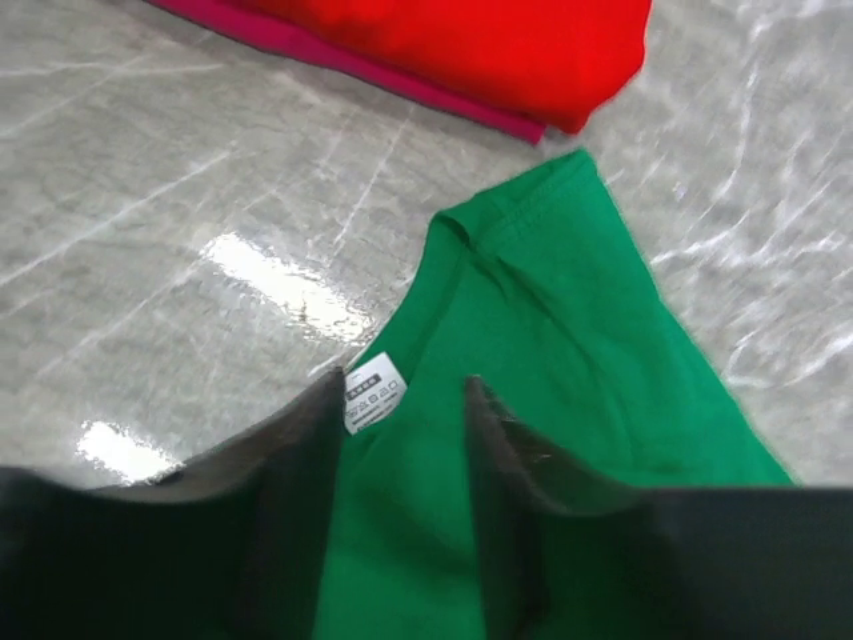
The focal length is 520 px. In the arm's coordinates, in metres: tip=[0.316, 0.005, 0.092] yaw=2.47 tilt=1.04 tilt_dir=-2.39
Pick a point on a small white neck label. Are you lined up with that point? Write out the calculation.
Small white neck label: at (375, 386)
Spot straight below the gripper: (371, 388)
Gap right in the picture ≈ 0.002 m
Gap up in the picture ≈ 0.000 m
Picture right, in the arm's axes = (cos(yaw), sin(yaw)) = (cos(2.47), sin(2.47)) = (-0.783, 0.622)
Picture up, in the arm's axes = (-sin(yaw), cos(yaw)) = (-0.622, -0.783)
Move = gap right * picture right + gap up * picture up = 0.002 * (-0.783, 0.622) + 0.000 * (-0.622, -0.783) = (-0.002, 0.001) m
Goal = tip + move = (0.316, 0.005) + (-0.002, 0.001) = (0.314, 0.006) m
Length of the move = sqrt((-0.002)^2 + 0.001^2) = 0.002 m
Lined up (within 0.02 m)? 0.002 < 0.02, so yes
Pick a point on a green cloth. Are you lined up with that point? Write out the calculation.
Green cloth: at (535, 299)
Spot straight below the gripper: (371, 388)
Gap right in the picture ≈ 0.070 m
Gap up in the picture ≈ 0.039 m
Picture right, in the arm's axes = (cos(yaw), sin(yaw)) = (cos(2.47), sin(2.47)) = (-0.783, 0.622)
Picture up, in the arm's axes = (-sin(yaw), cos(yaw)) = (-0.622, -0.783)
Move = gap right * picture right + gap up * picture up = 0.070 * (-0.783, 0.622) + 0.039 * (-0.622, -0.783) = (-0.079, 0.013) m
Goal = tip + move = (0.316, 0.005) + (-0.079, 0.013) = (0.237, 0.018) m
Length of the move = sqrt((-0.079)^2 + 0.013^2) = 0.080 m
Lined up (within 0.02 m)? 0.080 >= 0.02, so no
